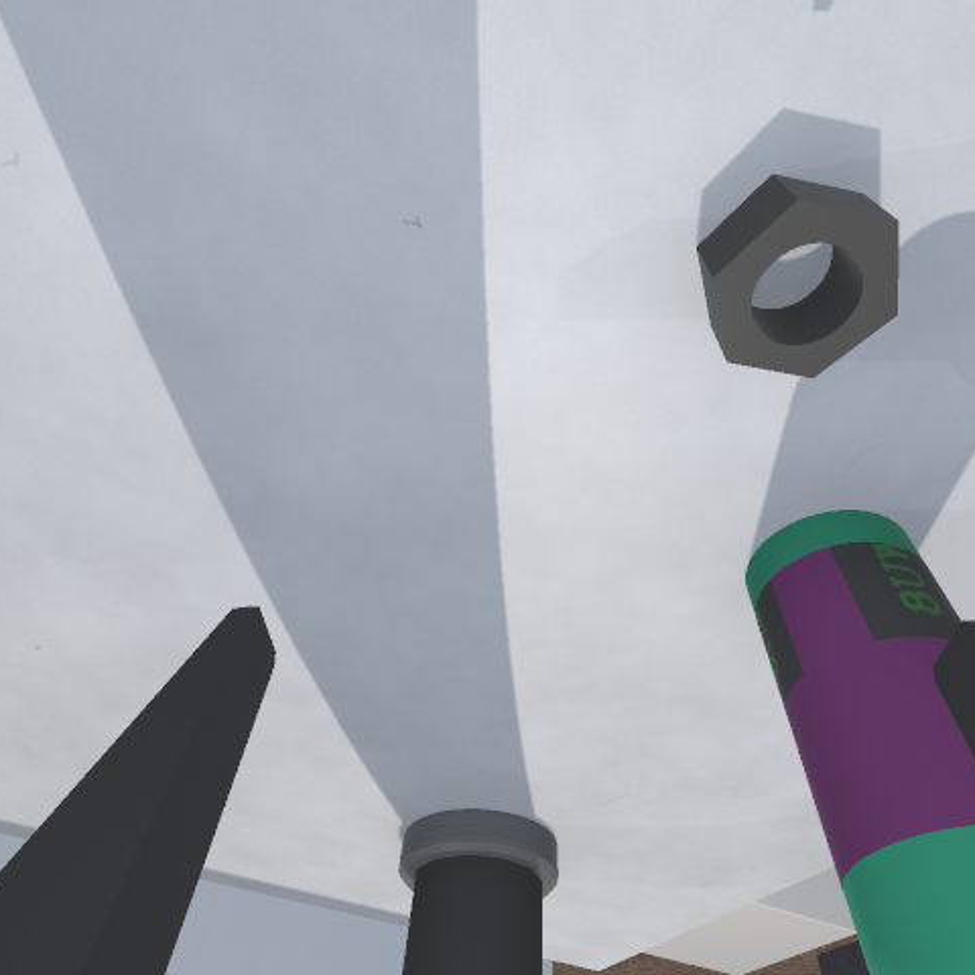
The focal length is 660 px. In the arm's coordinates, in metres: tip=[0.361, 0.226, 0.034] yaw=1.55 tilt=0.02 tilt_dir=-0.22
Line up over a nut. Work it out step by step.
Nut: at (837, 297)
Going straight down, the gripper lands at: (573, 314)
Gap right in the picture ~ 0.063 m
Gap up in the picture ~ 0.009 m
Picture right, in the arm's axes = (cos(yaw), sin(yaw)) = (cos(1.55), sin(1.55)) = (0.021, 1.000)
Picture up, in the arm's axes = (-sin(yaw), cos(yaw)) = (-1.000, 0.021)
Move = gap right * picture right + gap up * picture up = 0.063 * (0.021, 1.000) + 0.009 * (-1.000, 0.021) = (-0.008, 0.063) m
New position = tip + move = (0.361, 0.226) + (-0.008, 0.063) = (0.353, 0.289) m
Distance to move = sqrt((-0.008)**2 + 0.063**2) = 0.064 m
Lined up to begin with (within 0.02 m)? 0.064 >= 0.02, so no
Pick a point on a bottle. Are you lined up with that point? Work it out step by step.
Bottle: at (894, 754)
Going straight down, the gripper lands at: (573, 314)
Gap right in the picture ~ 0.077 m
Gap up in the picture ~ -0.073 m
Picture right, in the arm's axes = (cos(yaw), sin(yaw)) = (cos(1.55), sin(1.55)) = (0.021, 1.000)
Picture up, in the arm's axes = (-sin(yaw), cos(yaw)) = (-1.000, 0.021)
Move = gap right * picture right + gap up * picture up = 0.077 * (0.021, 1.000) + (-0.073) * (-1.000, 0.021) = (0.075, 0.075) m
New position = tip + move = (0.361, 0.226) + (0.075, 0.075) = (0.436, 0.301) m
Distance to move = sqrt(0.075**2 + 0.075**2) = 0.106 m
Lined up (within 0.02 m)? 0.106 >= 0.02, so no
